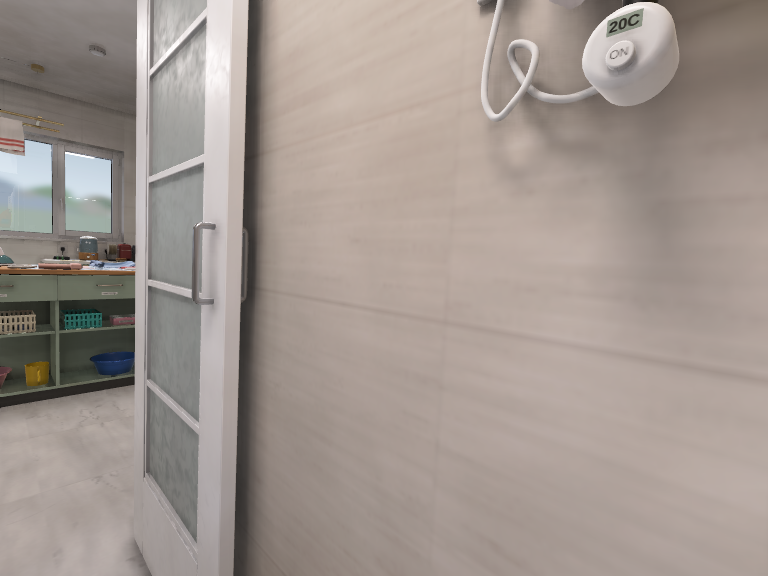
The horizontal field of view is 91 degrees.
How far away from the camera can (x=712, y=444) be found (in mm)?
320

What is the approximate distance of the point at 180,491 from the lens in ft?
3.342

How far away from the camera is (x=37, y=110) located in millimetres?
3886

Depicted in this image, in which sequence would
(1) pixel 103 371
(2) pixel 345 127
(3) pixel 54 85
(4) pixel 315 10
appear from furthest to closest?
(3) pixel 54 85, (1) pixel 103 371, (4) pixel 315 10, (2) pixel 345 127

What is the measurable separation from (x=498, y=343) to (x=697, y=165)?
0.253 meters

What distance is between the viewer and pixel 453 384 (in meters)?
0.499

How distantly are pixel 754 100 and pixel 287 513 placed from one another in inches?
36.68

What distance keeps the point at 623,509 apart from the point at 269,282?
70.3 cm

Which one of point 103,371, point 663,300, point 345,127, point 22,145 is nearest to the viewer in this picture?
point 663,300

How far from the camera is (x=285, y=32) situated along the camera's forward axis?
76.6 cm

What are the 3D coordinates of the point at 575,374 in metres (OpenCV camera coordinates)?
(0.200, 0.091, 0.395)

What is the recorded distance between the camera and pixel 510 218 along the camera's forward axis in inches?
17.37

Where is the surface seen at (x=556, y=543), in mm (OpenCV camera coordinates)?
(188, 278, 410)

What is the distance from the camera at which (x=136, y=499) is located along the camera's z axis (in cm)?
129.6

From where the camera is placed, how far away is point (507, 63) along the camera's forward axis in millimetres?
441

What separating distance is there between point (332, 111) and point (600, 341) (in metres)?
0.558

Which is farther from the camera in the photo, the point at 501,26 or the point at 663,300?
the point at 501,26

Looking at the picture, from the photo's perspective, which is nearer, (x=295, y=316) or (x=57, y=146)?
(x=295, y=316)

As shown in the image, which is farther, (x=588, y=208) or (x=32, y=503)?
(x=32, y=503)

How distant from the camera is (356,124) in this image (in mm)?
623

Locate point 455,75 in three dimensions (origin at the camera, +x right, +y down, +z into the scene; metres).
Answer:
(0.093, -0.276, 0.490)

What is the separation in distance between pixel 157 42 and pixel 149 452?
126.3cm

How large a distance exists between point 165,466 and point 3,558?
0.697m
